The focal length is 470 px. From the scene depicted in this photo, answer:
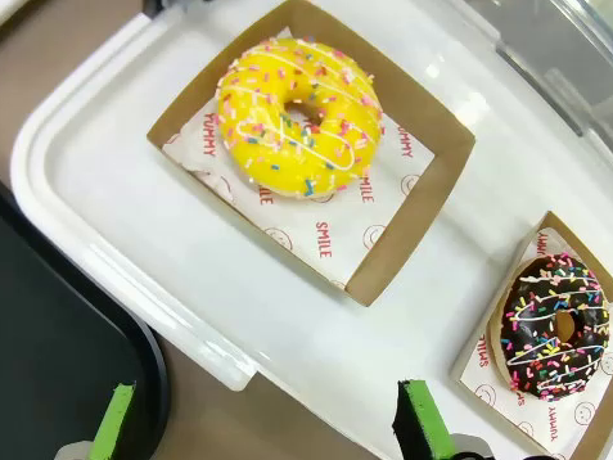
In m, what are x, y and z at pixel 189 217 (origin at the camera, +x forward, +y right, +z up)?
(0.245, -0.063, 0.007)

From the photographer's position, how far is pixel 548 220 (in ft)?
0.911

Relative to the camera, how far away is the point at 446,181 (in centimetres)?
26.6

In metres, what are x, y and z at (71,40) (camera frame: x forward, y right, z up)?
(0.252, -0.147, 0.121)

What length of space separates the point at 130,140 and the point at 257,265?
99mm

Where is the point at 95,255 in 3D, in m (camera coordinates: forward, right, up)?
(0.214, -0.104, -0.012)

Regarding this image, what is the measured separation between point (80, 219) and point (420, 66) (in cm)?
23.8

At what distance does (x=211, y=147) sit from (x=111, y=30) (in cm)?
10.9

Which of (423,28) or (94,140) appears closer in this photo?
(94,140)

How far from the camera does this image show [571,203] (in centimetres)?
31.4

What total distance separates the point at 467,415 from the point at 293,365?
11.5cm

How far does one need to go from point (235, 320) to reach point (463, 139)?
17.0 cm

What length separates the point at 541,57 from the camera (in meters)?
0.288

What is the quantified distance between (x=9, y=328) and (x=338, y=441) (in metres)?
0.196

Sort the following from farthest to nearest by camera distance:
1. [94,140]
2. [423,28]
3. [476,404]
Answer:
[423,28], [476,404], [94,140]

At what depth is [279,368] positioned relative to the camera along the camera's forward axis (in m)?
0.239

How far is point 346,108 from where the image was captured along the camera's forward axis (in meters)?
0.245

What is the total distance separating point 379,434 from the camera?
0.804ft

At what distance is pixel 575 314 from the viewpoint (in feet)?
0.857

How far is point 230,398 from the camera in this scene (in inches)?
9.38

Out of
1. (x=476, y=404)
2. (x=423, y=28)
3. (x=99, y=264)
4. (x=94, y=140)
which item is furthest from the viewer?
(x=423, y=28)

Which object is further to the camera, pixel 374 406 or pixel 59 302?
pixel 374 406

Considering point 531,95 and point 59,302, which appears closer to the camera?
point 59,302
